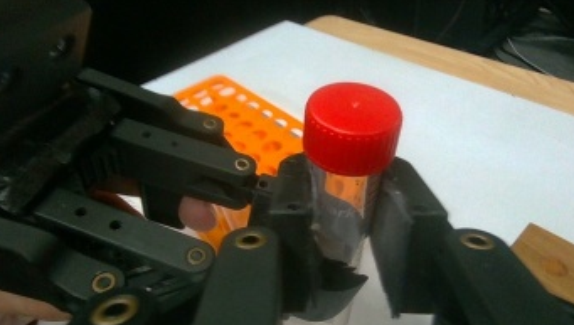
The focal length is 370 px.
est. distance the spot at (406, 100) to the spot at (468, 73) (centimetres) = 12.5
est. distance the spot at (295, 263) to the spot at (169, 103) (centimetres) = 9.4
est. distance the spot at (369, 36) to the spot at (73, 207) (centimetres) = 56.6
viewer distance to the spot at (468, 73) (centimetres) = 46.5
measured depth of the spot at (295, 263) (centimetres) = 7.7
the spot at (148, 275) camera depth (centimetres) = 8.5
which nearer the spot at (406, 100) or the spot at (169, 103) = spot at (169, 103)
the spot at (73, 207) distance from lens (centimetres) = 11.1
